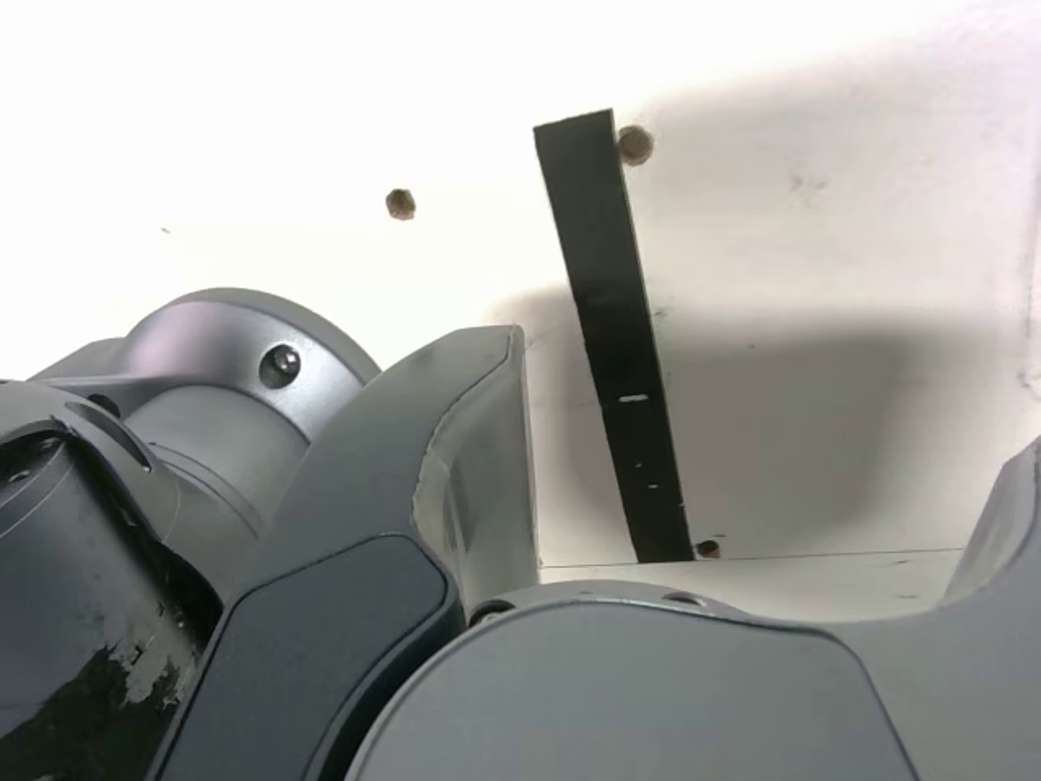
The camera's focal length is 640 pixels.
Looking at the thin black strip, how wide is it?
That'd be about 1.9 cm.
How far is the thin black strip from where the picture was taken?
The camera is 15.8 cm from the thin black strip.
